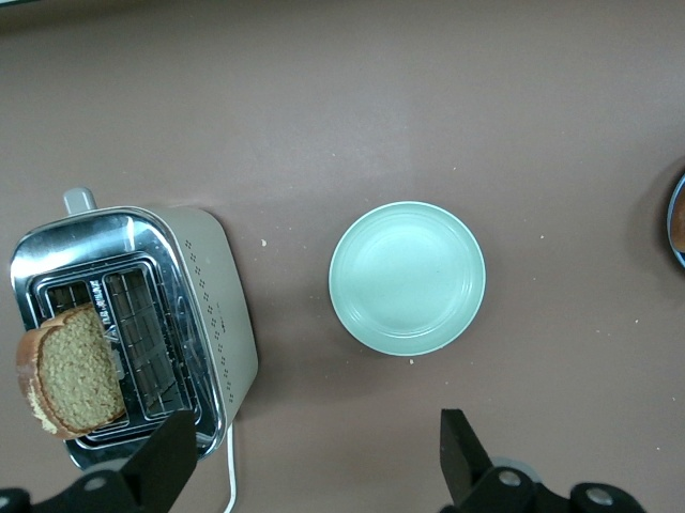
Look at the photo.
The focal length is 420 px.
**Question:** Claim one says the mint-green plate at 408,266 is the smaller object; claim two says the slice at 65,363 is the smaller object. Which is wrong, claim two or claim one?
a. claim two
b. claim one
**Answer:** b.

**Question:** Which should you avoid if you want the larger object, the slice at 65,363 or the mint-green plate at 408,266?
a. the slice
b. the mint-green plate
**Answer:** a.

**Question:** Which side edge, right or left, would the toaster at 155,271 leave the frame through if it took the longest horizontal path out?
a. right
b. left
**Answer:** a.

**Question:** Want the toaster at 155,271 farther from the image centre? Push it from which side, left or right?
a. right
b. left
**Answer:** a.

